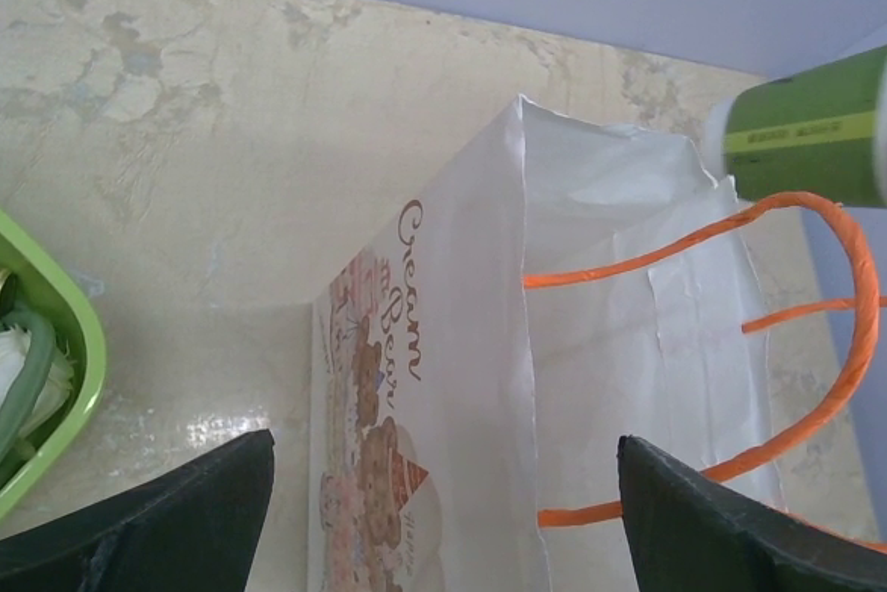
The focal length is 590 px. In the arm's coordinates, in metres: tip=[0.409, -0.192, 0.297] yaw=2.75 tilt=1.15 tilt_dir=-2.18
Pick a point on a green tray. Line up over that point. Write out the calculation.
Green tray: at (47, 286)
Going straight down, the gripper lands at: (278, 482)
Error right in the picture: about -0.131 m
Error up in the picture: about 0.091 m
Picture right, in the arm's axes = (cos(yaw), sin(yaw)) = (cos(2.75), sin(2.75)) = (-0.924, 0.382)
Picture up, in the arm's axes = (-sin(yaw), cos(yaw)) = (-0.382, -0.924)
Move = error right * picture right + error up * picture up = -0.131 * (-0.924, 0.382) + 0.091 * (-0.382, -0.924) = (0.086, -0.134) m
Target = tip + move = (0.409, -0.192) + (0.086, -0.134) = (0.495, -0.326) m
Distance to move = sqrt(0.086^2 + (-0.134)^2) = 0.159 m
Already lined up (within 0.02 m)? 0.159 >= 0.02, so no
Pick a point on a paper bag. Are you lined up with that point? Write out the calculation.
Paper bag: at (474, 400)
Going straight down, the gripper lands at: (278, 482)
Error right in the picture: about 0.030 m
Error up in the picture: about 0.021 m
Picture right, in the arm's axes = (cos(yaw), sin(yaw)) = (cos(2.75), sin(2.75)) = (-0.924, 0.382)
Picture up, in the arm's axes = (-sin(yaw), cos(yaw)) = (-0.382, -0.924)
Move = error right * picture right + error up * picture up = 0.030 * (-0.924, 0.382) + 0.021 * (-0.382, -0.924) = (-0.036, -0.008) m
Target = tip + move = (0.409, -0.192) + (-0.036, -0.008) = (0.373, -0.200) m
Distance to move = sqrt((-0.036)^2 + (-0.008)^2) = 0.037 m
Lined up (within 0.02 m)? 0.037 >= 0.02, so no
